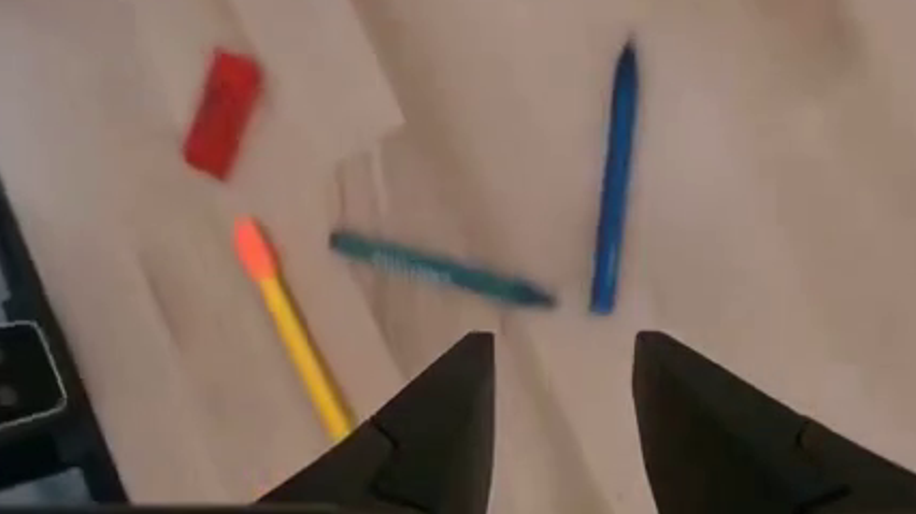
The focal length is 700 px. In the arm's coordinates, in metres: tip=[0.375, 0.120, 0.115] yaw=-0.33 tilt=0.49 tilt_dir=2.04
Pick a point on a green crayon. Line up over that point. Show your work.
Green crayon: pixel (439, 269)
Spot straight below the gripper: (677, 289)
Error right in the image ≈ -0.082 m
Error up in the image ≈ 0.005 m
Image right, in the arm's axes = (cos(yaw), sin(yaw)) = (cos(-0.33), sin(-0.33)) = (0.946, -0.324)
Image up, in the arm's axes = (-sin(yaw), cos(yaw)) = (0.324, 0.946)
Move = error right * image right + error up * image up = -0.082 * (0.946, -0.324) + 0.005 * (0.324, 0.946) = (-0.076, 0.031) m
Goal = tip + move = (0.375, 0.120) + (-0.076, 0.031) = (0.299, 0.151) m
Distance to move = sqrt((-0.076)^2 + 0.031^2) = 0.082 m
Lined up before moving (within 0.02 m)? 0.082 >= 0.02, so no
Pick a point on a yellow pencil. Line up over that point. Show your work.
Yellow pencil: pixel (291, 332)
Spot straight below the gripper: (677, 289)
Error right in the image ≈ -0.144 m
Error up in the image ≈ -0.021 m
Image right, in the arm's axes = (cos(yaw), sin(yaw)) = (cos(-0.33), sin(-0.33)) = (0.946, -0.324)
Image up, in the arm's axes = (-sin(yaw), cos(yaw)) = (0.324, 0.946)
Move = error right * image right + error up * image up = -0.144 * (0.946, -0.324) + (-0.021) * (0.324, 0.946) = (-0.143, 0.027) m
Goal = tip + move = (0.375, 0.120) + (-0.143, 0.027) = (0.232, 0.147) m
Distance to move = sqrt((-0.143)^2 + 0.027^2) = 0.146 m
Lined up before moving (within 0.02 m)? 0.146 >= 0.02, so no
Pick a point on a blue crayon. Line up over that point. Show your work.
Blue crayon: pixel (611, 173)
Spot straight below the gripper: (677, 289)
Error right in the image ≈ -0.021 m
Error up in the image ≈ 0.037 m
Image right, in the arm's axes = (cos(yaw), sin(yaw)) = (cos(-0.33), sin(-0.33)) = (0.946, -0.324)
Image up, in the arm's axes = (-sin(yaw), cos(yaw)) = (0.324, 0.946)
Move = error right * image right + error up * image up = -0.021 * (0.946, -0.324) + 0.037 * (0.324, 0.946) = (-0.008, 0.042) m
Goal = tip + move = (0.375, 0.120) + (-0.008, 0.042) = (0.367, 0.162) m
Distance to move = sqrt((-0.008)^2 + 0.042^2) = 0.043 m
Lined up before moving (within 0.02 m)? 0.043 >= 0.02, so no
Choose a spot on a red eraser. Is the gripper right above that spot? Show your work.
Red eraser: pixel (222, 110)
Spot straight below the gripper: (677, 289)
Error right in the image ≈ -0.175 m
Error up in the image ≈ 0.065 m
Image right, in the arm's axes = (cos(yaw), sin(yaw)) = (cos(-0.33), sin(-0.33)) = (0.946, -0.324)
Image up, in the arm's axes = (-sin(yaw), cos(yaw)) = (0.324, 0.946)
Move = error right * image right + error up * image up = -0.175 * (0.946, -0.324) + 0.065 * (0.324, 0.946) = (-0.144, 0.118) m
Goal = tip + move = (0.375, 0.120) + (-0.144, 0.118) = (0.231, 0.238) m
Distance to move = sqrt((-0.144)^2 + 0.118^2) = 0.186 m
Lined up (within 0.02 m)? 0.186 >= 0.02, so no
